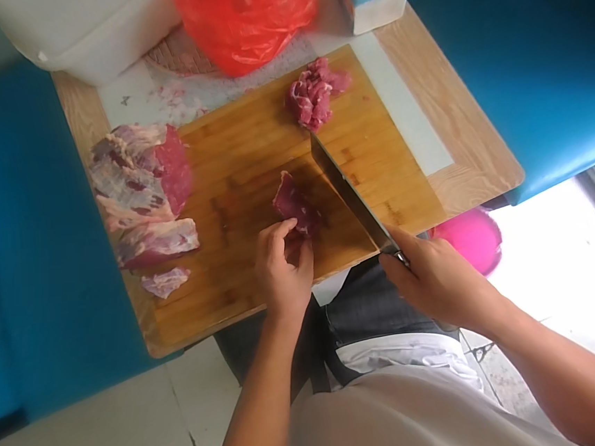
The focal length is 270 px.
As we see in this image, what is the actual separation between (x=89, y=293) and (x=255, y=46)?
1.358 m

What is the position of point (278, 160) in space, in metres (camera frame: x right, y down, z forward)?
(-0.033, -0.108, 0.471)

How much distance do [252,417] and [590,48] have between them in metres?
1.392

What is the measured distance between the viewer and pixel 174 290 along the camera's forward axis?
449 mm

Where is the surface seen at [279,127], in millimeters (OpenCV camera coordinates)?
(-31, -168, 479)

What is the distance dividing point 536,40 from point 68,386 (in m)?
2.271

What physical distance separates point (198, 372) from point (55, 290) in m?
0.697

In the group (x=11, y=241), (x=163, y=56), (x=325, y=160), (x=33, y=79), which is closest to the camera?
(x=325, y=160)

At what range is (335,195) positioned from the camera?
17.53 inches

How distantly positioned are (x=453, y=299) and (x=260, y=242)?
0.237 m

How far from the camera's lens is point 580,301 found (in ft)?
3.983

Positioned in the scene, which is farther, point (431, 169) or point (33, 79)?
point (33, 79)

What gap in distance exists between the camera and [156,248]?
409 mm

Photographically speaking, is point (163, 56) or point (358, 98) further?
point (163, 56)

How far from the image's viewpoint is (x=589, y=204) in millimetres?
1129

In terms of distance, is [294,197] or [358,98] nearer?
[294,197]

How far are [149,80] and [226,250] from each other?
0.385 m

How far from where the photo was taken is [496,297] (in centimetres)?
26.6

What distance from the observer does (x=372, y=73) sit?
1.636 feet

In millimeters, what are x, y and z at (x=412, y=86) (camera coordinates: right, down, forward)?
(207, -247, 495)

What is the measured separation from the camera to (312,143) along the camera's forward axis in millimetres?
458

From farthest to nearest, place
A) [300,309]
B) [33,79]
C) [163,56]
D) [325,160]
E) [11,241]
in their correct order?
[33,79], [11,241], [163,56], [325,160], [300,309]

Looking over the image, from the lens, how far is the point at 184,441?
4.038ft
